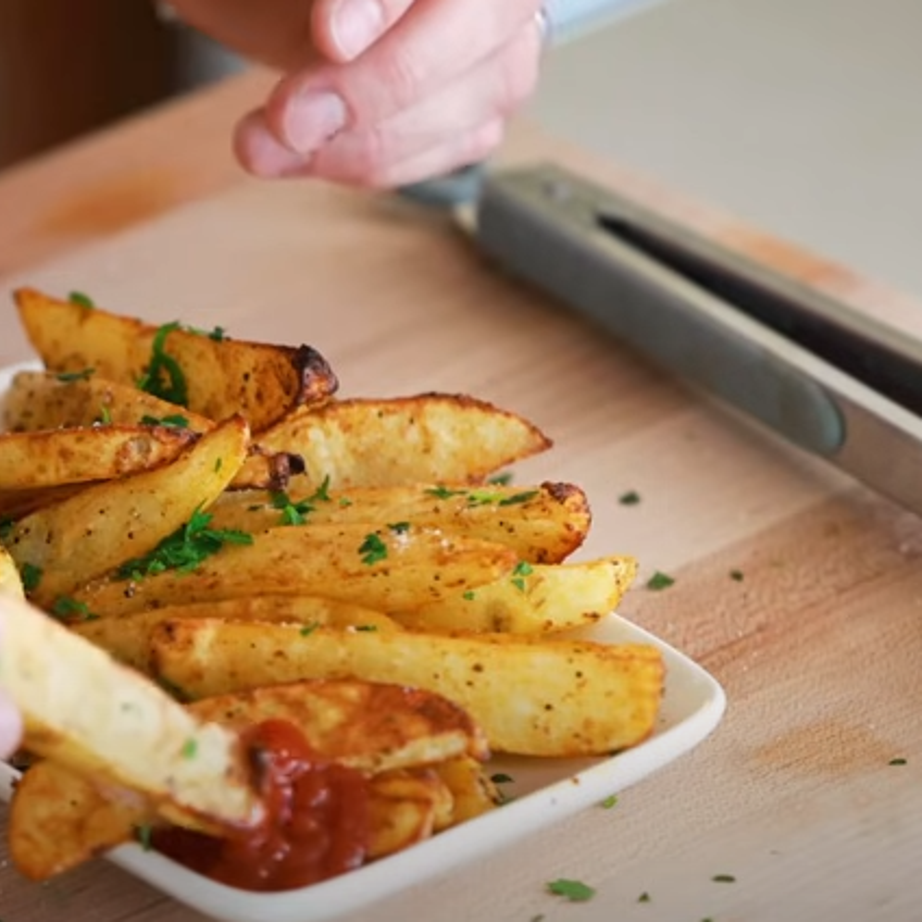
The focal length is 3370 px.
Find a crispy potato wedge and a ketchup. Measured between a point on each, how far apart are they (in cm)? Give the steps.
Crispy potato wedge: at (442, 664), depth ≈ 59.4 cm
Ketchup: at (288, 823), depth ≈ 57.2 cm
Difference across the image ≈ 3.8 cm
Depth difference = 59.4 − 57.2 = 2.2 cm
Straight-line distance = √(difference across the image² + depth difference²) = √(3.8² + 2.2²) = 4.4 cm
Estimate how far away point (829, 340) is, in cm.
73.4
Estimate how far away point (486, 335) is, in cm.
79.2
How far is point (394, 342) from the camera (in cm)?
79.0
